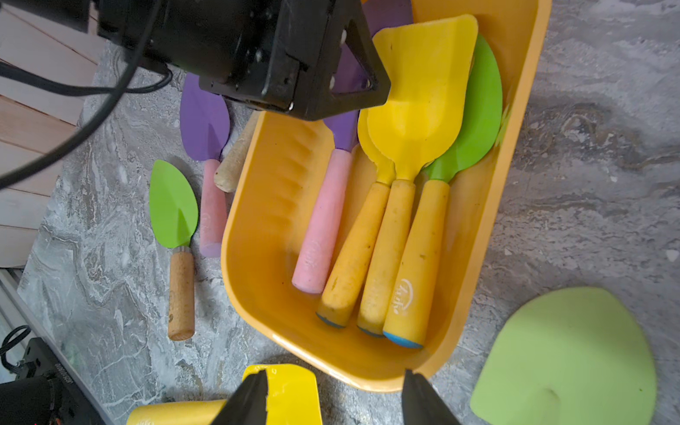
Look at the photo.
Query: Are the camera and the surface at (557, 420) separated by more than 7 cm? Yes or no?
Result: Yes.
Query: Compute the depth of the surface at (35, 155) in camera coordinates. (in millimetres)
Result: 523 mm.
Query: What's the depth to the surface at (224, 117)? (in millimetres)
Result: 328 mm.
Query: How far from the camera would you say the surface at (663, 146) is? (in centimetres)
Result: 17.1 cm.
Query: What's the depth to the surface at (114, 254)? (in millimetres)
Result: 378 mm.
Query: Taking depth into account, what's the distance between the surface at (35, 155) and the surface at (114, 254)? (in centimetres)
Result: 32.9 cm.
